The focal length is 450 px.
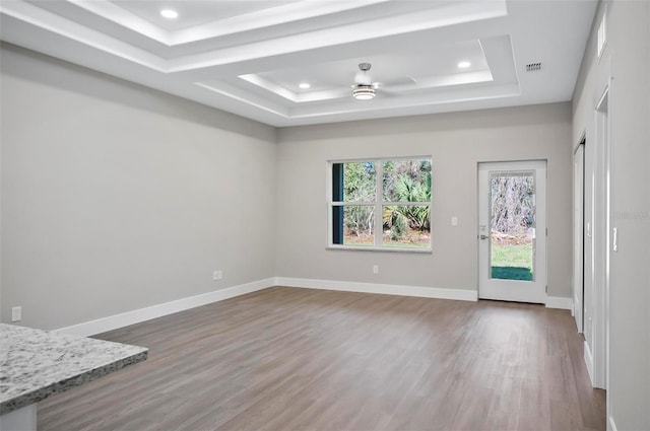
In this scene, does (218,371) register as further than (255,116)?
No

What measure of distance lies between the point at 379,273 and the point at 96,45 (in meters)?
4.89

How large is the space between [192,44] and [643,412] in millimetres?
4295

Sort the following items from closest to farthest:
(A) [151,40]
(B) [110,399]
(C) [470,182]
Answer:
(B) [110,399]
(A) [151,40]
(C) [470,182]

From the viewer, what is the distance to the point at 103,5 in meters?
3.75

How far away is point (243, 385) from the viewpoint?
328 centimetres

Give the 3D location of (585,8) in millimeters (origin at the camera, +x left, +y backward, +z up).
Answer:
(-1840, -3199, 1464)

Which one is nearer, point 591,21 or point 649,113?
point 649,113

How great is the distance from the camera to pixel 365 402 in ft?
9.83

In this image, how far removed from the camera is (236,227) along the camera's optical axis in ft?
22.4

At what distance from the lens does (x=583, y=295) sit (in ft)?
15.0

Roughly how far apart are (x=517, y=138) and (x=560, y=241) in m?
1.51

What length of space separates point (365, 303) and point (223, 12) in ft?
13.3

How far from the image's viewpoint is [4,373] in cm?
106

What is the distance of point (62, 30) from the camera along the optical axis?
3.74 metres

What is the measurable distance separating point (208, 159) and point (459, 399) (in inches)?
179

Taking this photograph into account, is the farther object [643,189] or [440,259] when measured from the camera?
[440,259]

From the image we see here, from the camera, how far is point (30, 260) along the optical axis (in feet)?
13.5

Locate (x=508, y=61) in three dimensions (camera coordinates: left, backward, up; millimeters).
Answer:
(-1908, -4715, 1607)

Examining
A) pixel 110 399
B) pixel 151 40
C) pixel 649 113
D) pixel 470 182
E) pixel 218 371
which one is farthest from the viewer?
pixel 470 182

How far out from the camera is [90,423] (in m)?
2.67

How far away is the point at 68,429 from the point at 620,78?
3491 millimetres

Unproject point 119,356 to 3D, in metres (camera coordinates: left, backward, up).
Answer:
(0.54, -1.19, -0.37)
